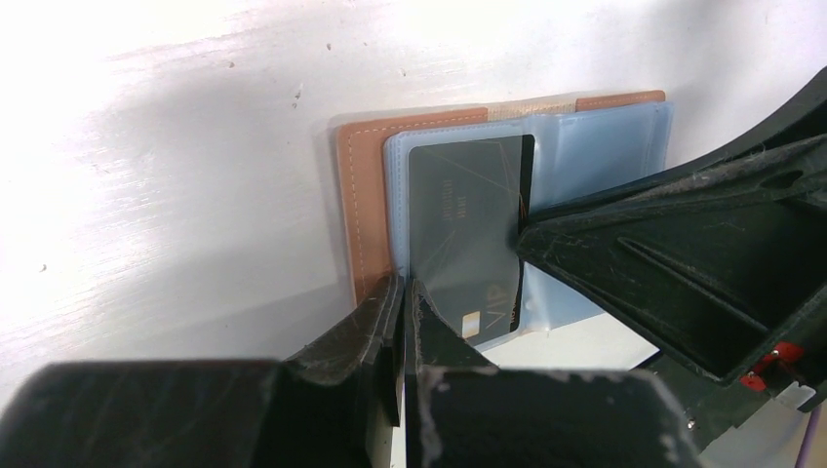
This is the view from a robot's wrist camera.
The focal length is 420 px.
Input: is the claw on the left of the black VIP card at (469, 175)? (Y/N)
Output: Y
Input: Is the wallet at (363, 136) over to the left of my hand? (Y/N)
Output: Y
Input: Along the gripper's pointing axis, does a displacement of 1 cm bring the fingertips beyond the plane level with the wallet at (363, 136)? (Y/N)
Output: N
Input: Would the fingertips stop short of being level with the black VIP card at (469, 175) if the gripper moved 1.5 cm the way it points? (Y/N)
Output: Y
